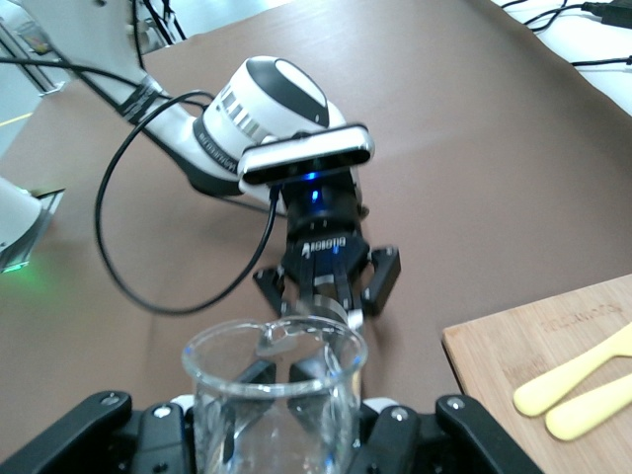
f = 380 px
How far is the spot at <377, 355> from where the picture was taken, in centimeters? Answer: 38.5
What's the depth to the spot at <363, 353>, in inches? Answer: 4.9
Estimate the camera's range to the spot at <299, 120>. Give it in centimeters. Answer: 37.1
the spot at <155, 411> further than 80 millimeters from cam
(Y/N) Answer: Y
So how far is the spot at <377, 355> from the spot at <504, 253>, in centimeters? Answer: 18.0
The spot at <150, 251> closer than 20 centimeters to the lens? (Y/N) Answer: N
